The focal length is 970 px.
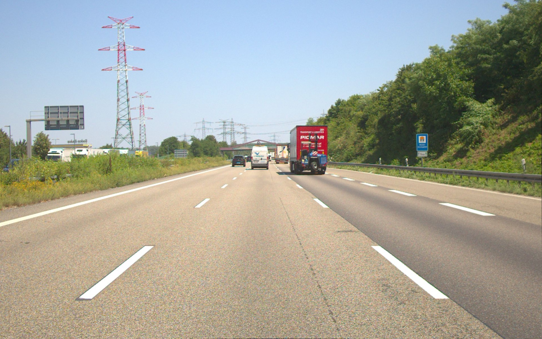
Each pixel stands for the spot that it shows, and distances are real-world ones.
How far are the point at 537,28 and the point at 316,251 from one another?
224ft

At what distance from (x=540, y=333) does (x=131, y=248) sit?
8.59 metres

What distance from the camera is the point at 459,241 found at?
55.6 feet

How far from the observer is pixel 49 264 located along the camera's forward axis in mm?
13343

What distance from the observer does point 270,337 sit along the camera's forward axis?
8160 millimetres

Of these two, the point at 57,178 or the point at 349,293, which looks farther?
the point at 57,178

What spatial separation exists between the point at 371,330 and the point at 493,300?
2.26 meters

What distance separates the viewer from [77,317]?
9.02m

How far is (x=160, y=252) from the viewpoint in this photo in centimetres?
1500

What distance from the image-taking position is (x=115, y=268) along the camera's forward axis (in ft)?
42.1

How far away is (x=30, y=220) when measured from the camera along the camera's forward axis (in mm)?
22147

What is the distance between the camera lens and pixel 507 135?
67.0 m

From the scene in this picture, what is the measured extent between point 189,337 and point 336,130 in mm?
70421

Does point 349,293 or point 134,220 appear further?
point 134,220

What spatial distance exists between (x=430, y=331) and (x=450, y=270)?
450cm

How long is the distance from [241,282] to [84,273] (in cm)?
219

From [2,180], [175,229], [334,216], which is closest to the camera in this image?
[175,229]

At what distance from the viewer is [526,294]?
1059 centimetres

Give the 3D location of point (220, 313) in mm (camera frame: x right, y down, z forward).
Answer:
(-466, 1408, 9319)

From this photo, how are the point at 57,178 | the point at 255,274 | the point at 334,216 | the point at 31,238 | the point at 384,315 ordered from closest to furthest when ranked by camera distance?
the point at 384,315, the point at 255,274, the point at 31,238, the point at 334,216, the point at 57,178

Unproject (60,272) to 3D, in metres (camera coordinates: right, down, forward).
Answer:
(-2.69, 1.37, 12.49)

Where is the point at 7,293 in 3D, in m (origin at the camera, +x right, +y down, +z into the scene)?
(-2.87, 1.39, 10.59)

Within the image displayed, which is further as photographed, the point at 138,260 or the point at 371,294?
the point at 138,260
